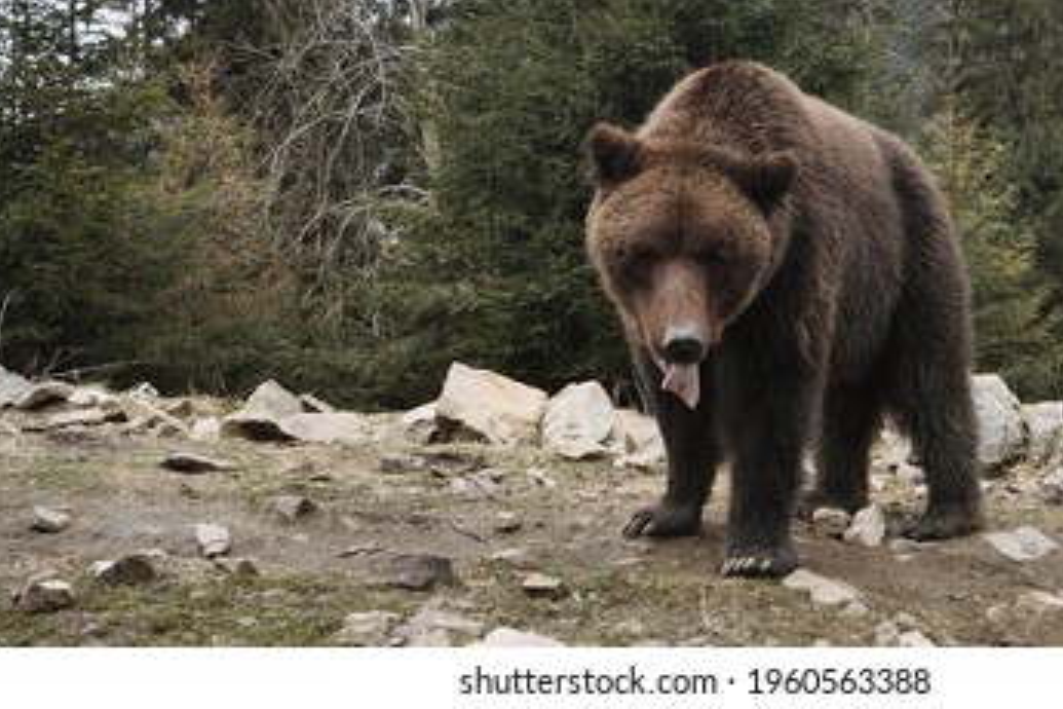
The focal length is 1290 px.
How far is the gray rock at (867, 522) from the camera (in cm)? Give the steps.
Edges: (843, 531), (887, 531)
True size ≈ 17.5 cm
Apparent size = 887 − 843 = 44 px
Distance = focal length × true size / apparent size = 1290 × 17.5 / 44 = 513.1 cm
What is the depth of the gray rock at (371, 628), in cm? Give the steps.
Edges: (340, 625), (399, 625)
True size ≈ 16.7 cm
Apparent size = 399 − 340 = 59 px
Distance = focal length × true size / apparent size = 1290 × 16.7 / 59 = 365.1 cm
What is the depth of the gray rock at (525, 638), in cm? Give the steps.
Edges: (472, 643), (567, 645)
True size ≈ 25.8 cm
Apparent size = √((567 − 472)² + (645 − 643)²) = 95 px
Distance = focal length × true size / apparent size = 1290 × 25.8 / 95 = 350.3 cm
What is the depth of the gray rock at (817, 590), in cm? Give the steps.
Edges: (784, 578), (861, 602)
True size ≈ 26.8 cm
Apparent size = √((861 − 784)² + (602 − 578)²) = 81 px
Distance = focal length × true size / apparent size = 1290 × 26.8 / 81 = 426.8 cm
